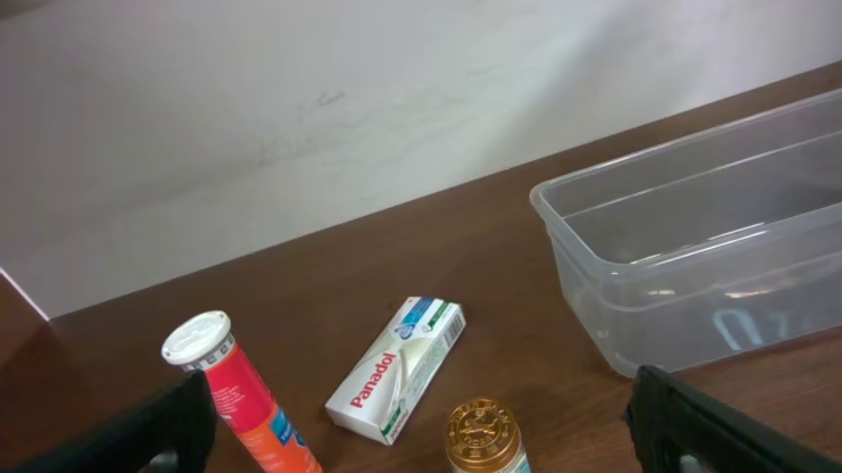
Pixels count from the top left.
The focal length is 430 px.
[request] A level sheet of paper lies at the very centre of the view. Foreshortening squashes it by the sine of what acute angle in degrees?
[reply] 28
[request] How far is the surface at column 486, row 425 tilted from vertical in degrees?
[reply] 88
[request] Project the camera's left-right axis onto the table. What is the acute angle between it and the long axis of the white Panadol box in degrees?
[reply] 56
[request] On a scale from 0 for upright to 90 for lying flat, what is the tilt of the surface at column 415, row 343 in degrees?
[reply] 81
